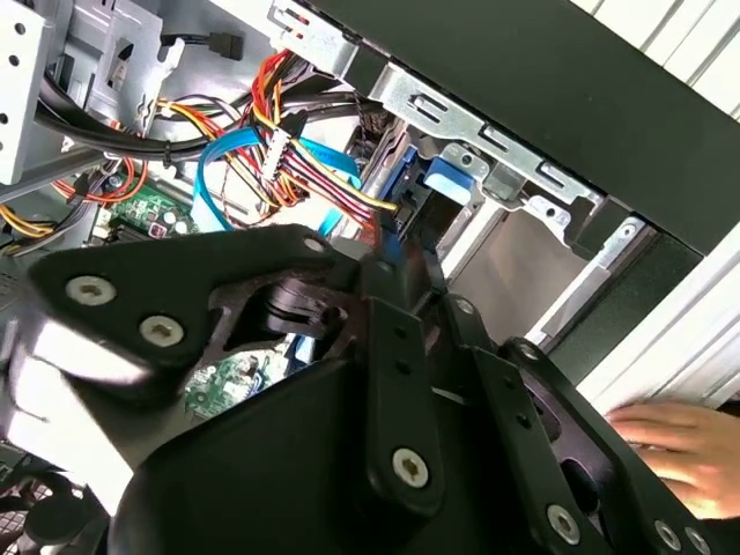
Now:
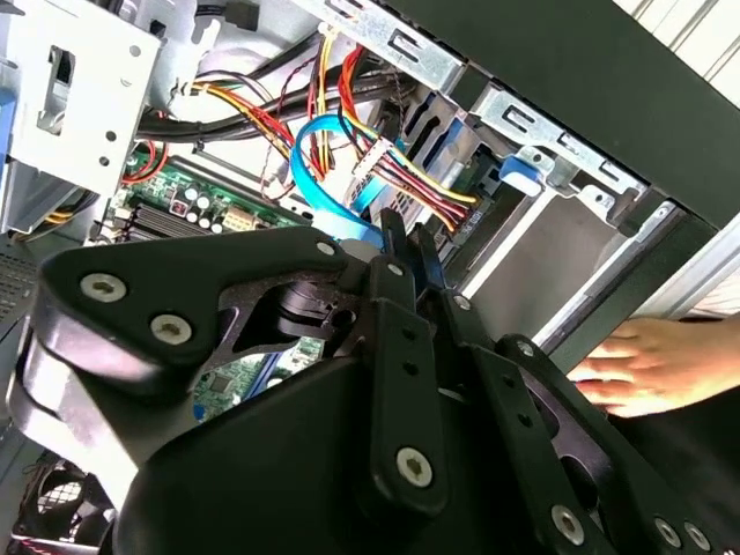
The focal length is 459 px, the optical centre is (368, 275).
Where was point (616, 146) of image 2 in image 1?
[547, 140]
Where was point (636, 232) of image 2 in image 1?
[596, 255]
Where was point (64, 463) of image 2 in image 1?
[23, 487]
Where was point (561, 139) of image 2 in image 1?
[483, 132]
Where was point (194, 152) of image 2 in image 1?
[177, 176]
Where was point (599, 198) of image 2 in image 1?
[551, 212]
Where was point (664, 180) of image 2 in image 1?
[619, 187]
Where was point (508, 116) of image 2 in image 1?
[415, 102]
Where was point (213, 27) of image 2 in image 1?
[177, 45]
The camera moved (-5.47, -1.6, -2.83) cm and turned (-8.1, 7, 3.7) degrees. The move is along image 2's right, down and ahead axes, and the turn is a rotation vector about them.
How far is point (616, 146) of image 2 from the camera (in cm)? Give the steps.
Match in image 1: (547, 140)
Lens distortion: small
Corrected for the turn = (547, 140) rotated by (8.1, -7, -3.7) degrees = (482, 63)
Disparity in x = 482 − 616 = -134 px
Pixels from centre = 482 − 368 = 114 px
Depth = (focal length × move right − pixels from centre × move ahead) / disparity = (459 × (-5.47) − 114 × (-2.83)) / (-134) = (-2510.73 − (-322.62)) / (-134) = -2188.11 / (-134) = 16.3 cm
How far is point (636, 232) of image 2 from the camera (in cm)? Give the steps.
Match in image 1: (596, 255)
Lens distortion: small
Corrected for the turn = (596, 255) rotated by (8.1, -7, -3.7) degrees = (529, 179)
Disparity in x = 529 − 636 = -107 px
Pixels from centre = 529 − 368 = 161 px
Depth = (focal length × move right − pixels from centre × move ahead) / disparity = (459 × (-5.47) − 161 × (-2.83)) / (-107) = (-2510.73 − (-455.63)) / (-107) = -2055.1 / (-107) = 19.2 cm
